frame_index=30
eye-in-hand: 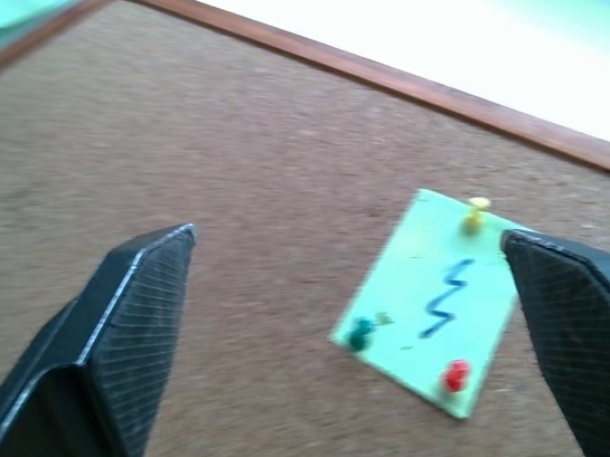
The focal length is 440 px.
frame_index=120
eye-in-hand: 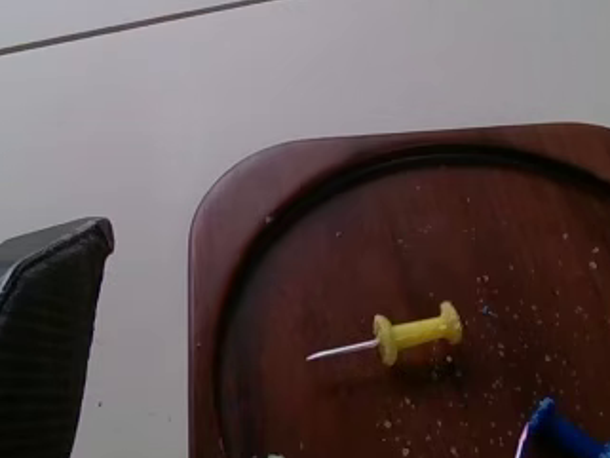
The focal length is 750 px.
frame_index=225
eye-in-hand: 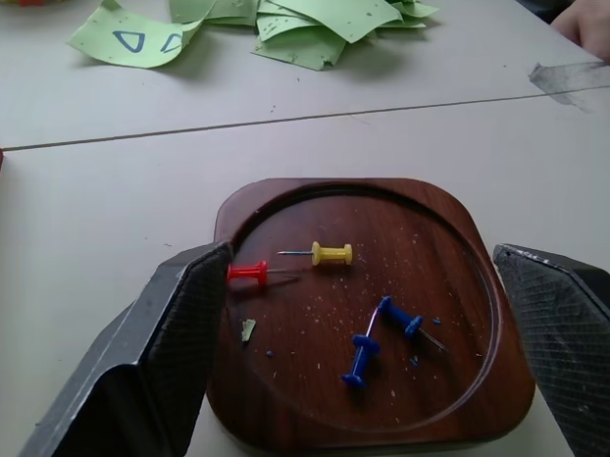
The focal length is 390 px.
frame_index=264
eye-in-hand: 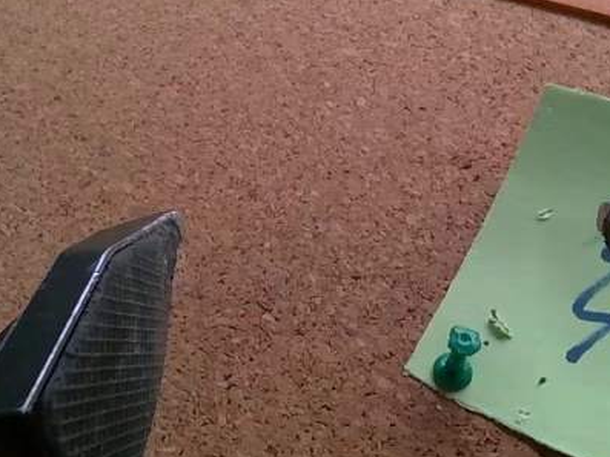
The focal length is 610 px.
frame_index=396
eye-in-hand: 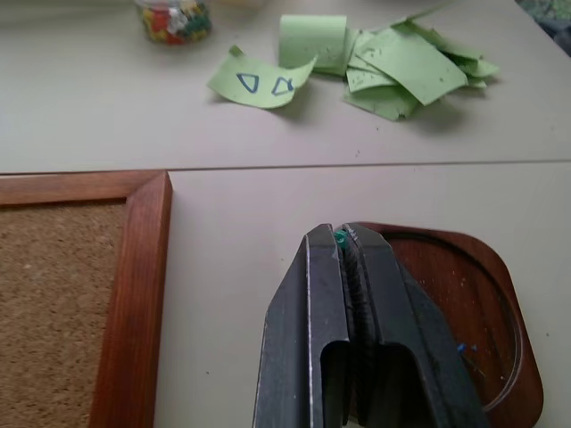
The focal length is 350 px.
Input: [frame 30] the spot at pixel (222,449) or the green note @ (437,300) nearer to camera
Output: The spot at pixel (222,449)
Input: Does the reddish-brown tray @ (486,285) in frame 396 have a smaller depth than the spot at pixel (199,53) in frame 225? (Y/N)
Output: Y
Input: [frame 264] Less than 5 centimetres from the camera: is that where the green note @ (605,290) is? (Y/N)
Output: N
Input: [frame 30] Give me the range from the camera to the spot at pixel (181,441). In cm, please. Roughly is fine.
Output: 14 centimetres
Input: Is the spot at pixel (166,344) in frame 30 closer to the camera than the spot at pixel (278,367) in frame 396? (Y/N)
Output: N
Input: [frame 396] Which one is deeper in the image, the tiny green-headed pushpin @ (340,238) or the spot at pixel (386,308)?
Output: The tiny green-headed pushpin @ (340,238)
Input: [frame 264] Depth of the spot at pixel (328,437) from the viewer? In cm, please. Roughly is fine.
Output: 12 centimetres
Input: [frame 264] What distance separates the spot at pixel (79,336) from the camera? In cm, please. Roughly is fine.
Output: 7 centimetres
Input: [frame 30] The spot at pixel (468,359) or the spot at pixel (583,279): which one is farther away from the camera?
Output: The spot at pixel (468,359)
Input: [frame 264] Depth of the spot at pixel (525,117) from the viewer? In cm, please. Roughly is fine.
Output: 16 centimetres
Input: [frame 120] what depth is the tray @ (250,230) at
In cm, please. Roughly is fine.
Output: 14 centimetres
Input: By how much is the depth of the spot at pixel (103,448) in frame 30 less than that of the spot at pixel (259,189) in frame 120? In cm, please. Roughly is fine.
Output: 8 centimetres
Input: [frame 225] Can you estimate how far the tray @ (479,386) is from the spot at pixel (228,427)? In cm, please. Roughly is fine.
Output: 7 centimetres
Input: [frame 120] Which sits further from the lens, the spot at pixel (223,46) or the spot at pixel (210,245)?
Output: The spot at pixel (223,46)
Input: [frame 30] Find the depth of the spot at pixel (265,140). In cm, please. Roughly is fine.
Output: 22 centimetres
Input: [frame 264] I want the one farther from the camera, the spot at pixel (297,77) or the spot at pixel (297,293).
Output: The spot at pixel (297,77)
